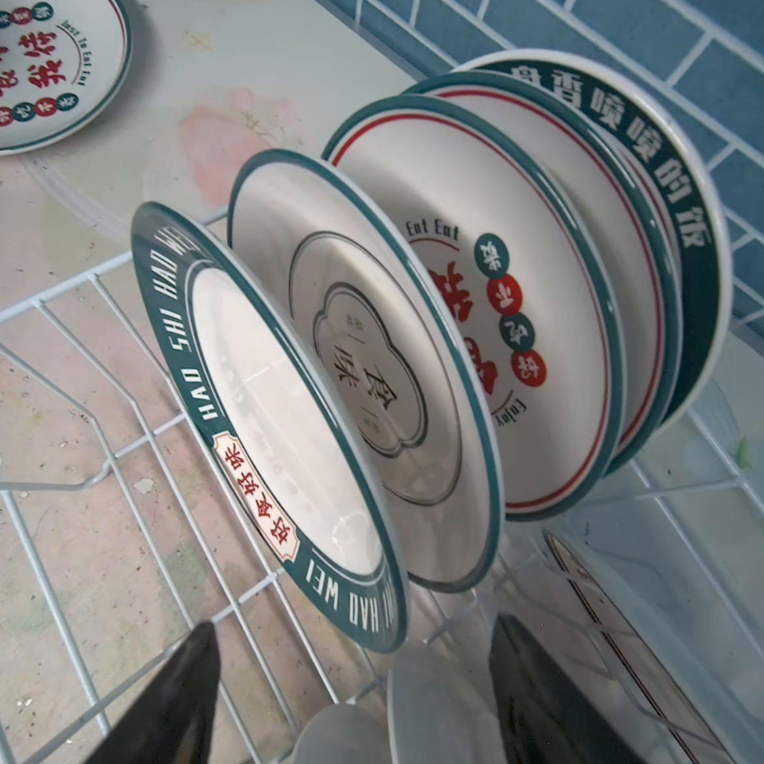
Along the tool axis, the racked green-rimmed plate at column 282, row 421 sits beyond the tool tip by 14 cm.
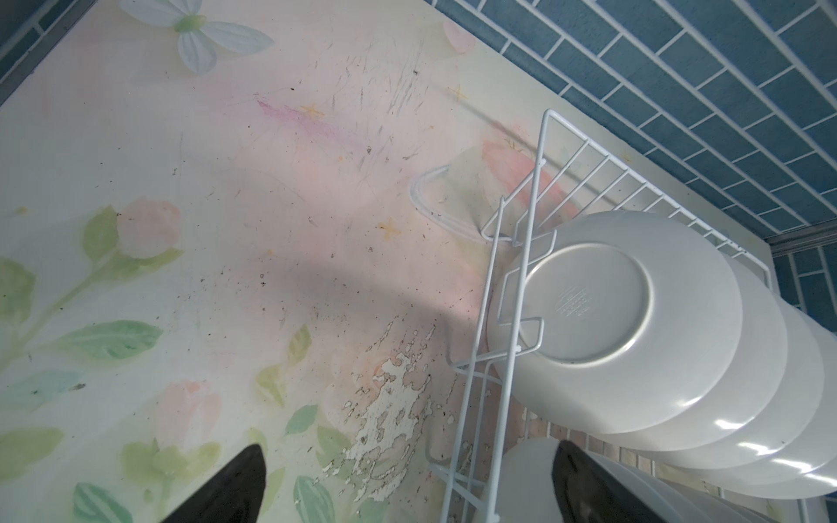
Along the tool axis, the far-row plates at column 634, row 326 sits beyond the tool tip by 11 cm.
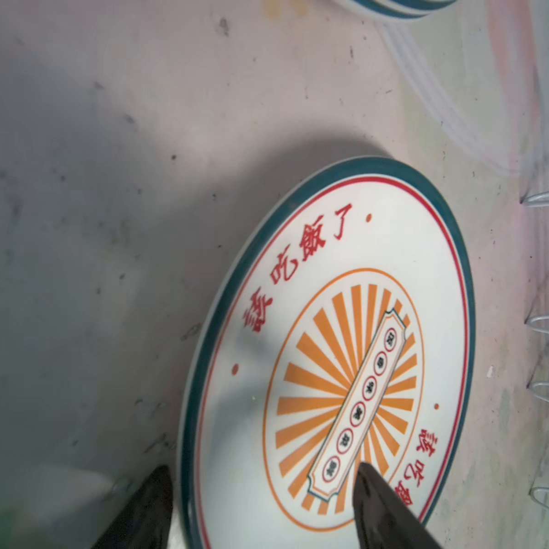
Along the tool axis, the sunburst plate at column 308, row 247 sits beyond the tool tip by 4 cm.
